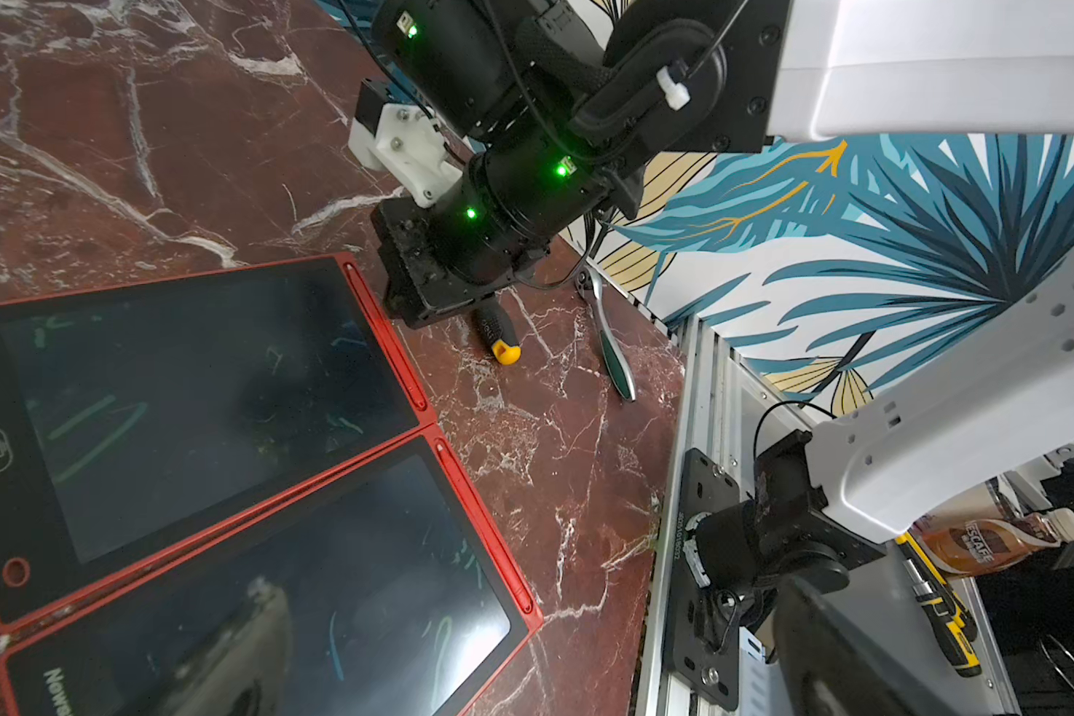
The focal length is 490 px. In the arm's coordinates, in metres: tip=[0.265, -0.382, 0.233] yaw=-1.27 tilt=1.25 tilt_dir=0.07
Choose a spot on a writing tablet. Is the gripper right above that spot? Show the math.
Writing tablet: pixel (132, 414)
Spot straight below the gripper: (275, 702)
Offset right in the image ≈ -0.106 m
Offset up in the image ≈ 0.109 m
Image right, in the arm's axes = (cos(yaw), sin(yaw)) = (cos(-1.27), sin(-1.27)) = (0.296, -0.955)
Image up, in the arm's axes = (-sin(yaw), cos(yaw)) = (0.955, 0.296)
Move = offset right · image right + offset up · image up = -0.106 · (0.296, -0.955) + 0.109 · (0.955, 0.296) = (0.073, 0.133) m
New position = tip + move = (0.265, -0.382) + (0.073, 0.133) = (0.338, -0.249) m
Distance to move = √(0.073² + 0.133²) = 0.152 m
Lined up (within 0.02 m)? 0.152 ≥ 0.02, so no
